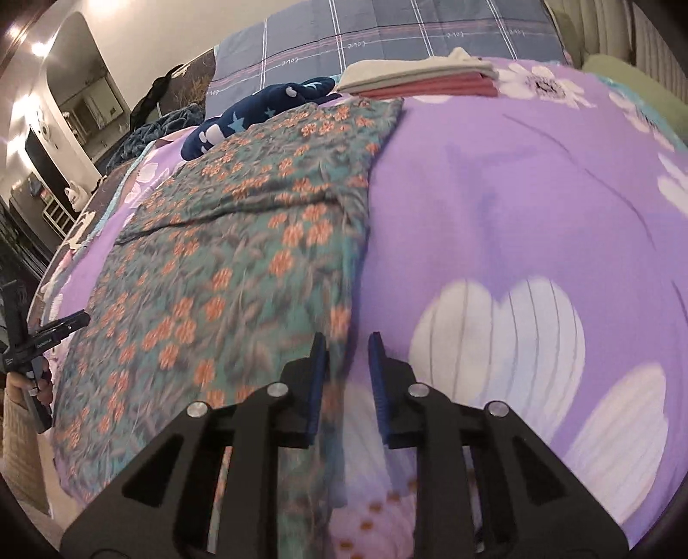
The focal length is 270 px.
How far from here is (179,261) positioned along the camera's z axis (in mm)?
213

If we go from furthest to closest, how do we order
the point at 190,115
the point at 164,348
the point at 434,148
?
1. the point at 190,115
2. the point at 434,148
3. the point at 164,348

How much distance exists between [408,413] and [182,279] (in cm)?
20.1

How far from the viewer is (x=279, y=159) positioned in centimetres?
26.6

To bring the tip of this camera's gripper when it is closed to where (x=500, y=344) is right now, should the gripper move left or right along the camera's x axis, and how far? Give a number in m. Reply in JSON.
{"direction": "right", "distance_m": 0.066}

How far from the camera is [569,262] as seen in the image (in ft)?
0.326

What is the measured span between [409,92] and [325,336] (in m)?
0.329

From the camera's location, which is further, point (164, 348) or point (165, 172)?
point (165, 172)

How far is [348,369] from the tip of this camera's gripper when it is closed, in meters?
0.016

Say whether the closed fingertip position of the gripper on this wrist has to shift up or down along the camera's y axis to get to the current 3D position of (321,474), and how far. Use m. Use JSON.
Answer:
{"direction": "down", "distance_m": 0.050}

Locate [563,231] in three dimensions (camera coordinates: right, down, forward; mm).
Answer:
(122, -23, 108)

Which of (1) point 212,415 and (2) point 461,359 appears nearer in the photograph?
(1) point 212,415

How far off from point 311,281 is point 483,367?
100 mm

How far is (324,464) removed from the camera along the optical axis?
9.2cm

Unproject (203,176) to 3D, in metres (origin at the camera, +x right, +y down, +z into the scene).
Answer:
(-0.199, -0.139, 0.320)

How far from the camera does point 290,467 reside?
0.308ft

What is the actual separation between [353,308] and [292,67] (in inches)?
39.23

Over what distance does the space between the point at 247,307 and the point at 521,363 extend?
15.0 cm

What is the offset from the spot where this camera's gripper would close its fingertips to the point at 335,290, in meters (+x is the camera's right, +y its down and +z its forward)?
(-0.005, -0.028, 0.008)

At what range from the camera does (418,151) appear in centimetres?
18.8

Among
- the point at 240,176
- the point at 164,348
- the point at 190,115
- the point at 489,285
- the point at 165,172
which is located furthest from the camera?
the point at 190,115

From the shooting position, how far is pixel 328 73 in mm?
717

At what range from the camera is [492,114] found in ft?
0.654

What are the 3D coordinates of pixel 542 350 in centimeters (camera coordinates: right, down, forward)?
(8.6, 3.3, 8.8)

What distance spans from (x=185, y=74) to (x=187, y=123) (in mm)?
348

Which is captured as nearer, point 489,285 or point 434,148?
point 489,285

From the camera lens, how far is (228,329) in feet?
0.492
